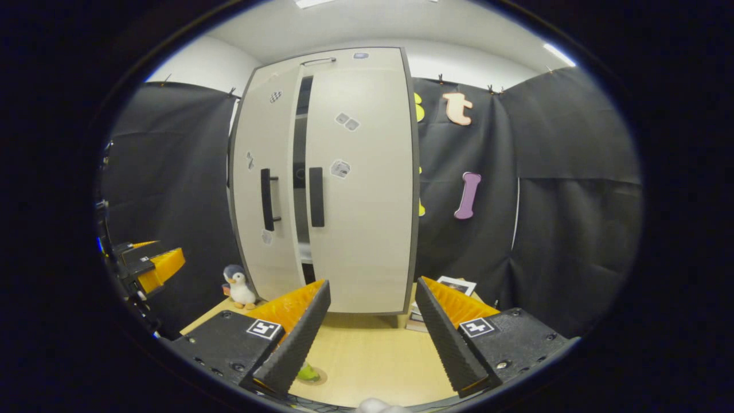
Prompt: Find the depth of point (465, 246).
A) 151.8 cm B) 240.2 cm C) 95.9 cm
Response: C

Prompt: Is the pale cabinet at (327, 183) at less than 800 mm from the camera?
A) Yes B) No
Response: A

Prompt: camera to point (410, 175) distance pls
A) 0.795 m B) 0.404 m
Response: B

